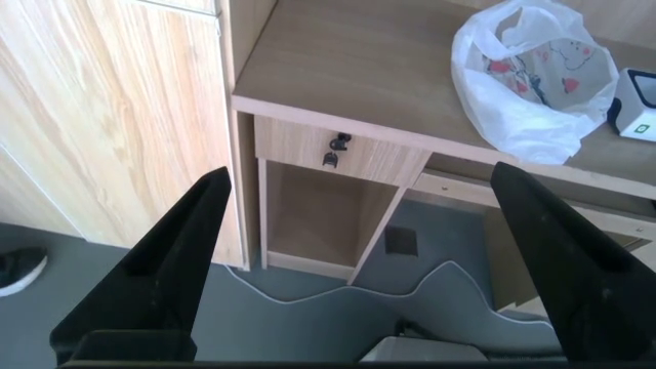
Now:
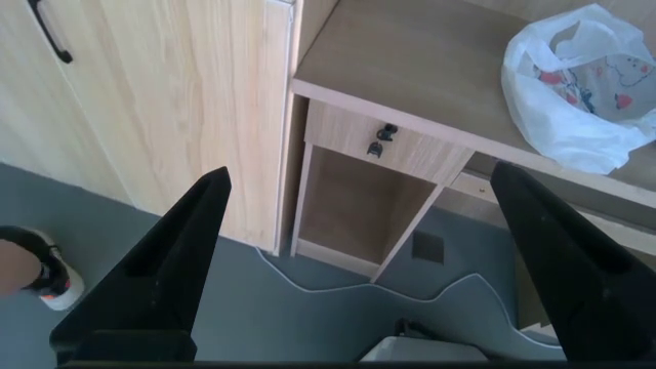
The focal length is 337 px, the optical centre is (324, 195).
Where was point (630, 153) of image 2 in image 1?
[582, 140]
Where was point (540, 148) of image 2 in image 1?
[496, 143]
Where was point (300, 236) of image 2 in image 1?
[269, 248]
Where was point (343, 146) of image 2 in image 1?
[298, 158]
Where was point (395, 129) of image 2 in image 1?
[348, 138]
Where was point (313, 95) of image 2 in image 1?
[256, 111]
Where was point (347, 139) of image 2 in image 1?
[301, 152]
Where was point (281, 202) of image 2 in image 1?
[242, 219]
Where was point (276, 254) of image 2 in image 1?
[247, 269]
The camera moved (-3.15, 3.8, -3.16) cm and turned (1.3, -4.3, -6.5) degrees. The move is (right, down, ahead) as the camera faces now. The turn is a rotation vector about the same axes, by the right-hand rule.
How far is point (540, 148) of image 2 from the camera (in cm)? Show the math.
Same point in image 1: (496, 143)
Lens distortion: small
Without the rotation = (496, 143) rotated by (-1.3, 4.3, 6.5) degrees = (533, 171)
Shift in y = 171 - 148 = 23 px
Pixels from centre = 171 - 195 = -24 px
Depth = (focal length * move down - pixels from centre * move ahead) / shift = (337 * 3.8 - (-24) * (-3.16)) / 23 = (1280.6 - 75.84) / 23 = 1204.76 / 23 = 52.4 cm
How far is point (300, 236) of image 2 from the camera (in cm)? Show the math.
Same point in image 1: (269, 248)
Lens distortion: small
Without the rotation = (269, 248) rotated by (-1.3, 4.3, 6.5) degrees = (288, 250)
Shift in y = 250 - 236 = 14 px
Pixels from centre = 250 - 195 = 55 px
Depth = (focal length * move down - pixels from centre * move ahead) / shift = (337 * 3.8 - 55 * (-3.16)) / 14 = (1280.6 - (-173.8)) / 14 = 1454.4 / 14 = 103.9 cm
